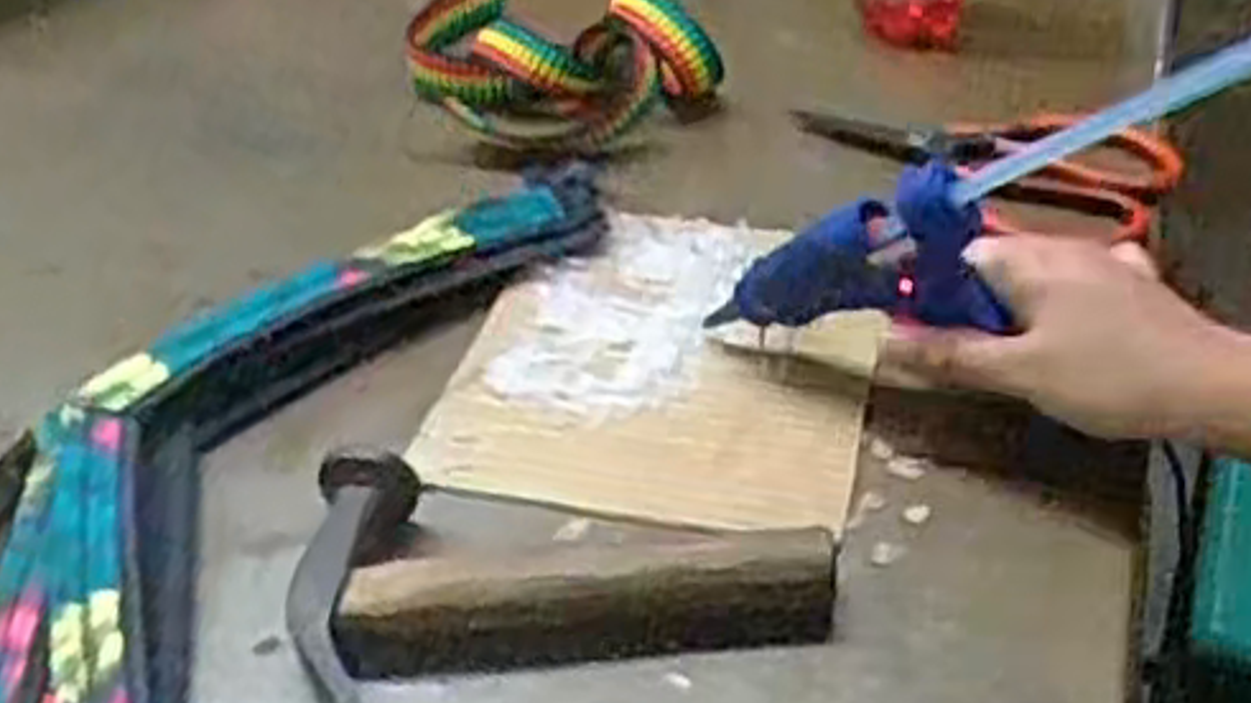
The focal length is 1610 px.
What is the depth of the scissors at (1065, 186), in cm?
73.7
